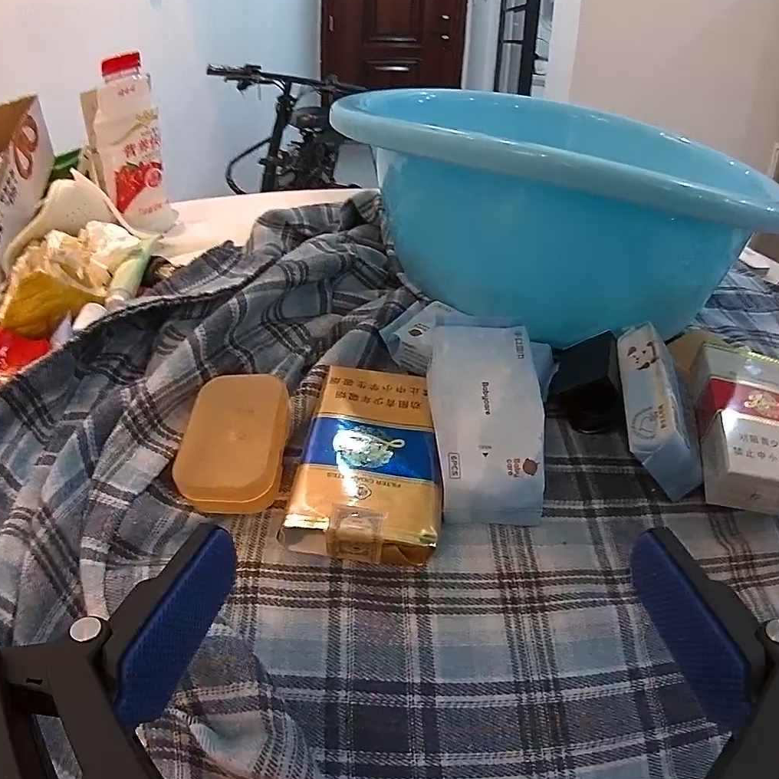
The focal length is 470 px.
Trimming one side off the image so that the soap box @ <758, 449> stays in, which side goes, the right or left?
left
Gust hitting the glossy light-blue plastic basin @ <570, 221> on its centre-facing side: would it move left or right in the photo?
right
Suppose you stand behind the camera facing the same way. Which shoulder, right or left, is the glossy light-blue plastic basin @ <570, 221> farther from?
left
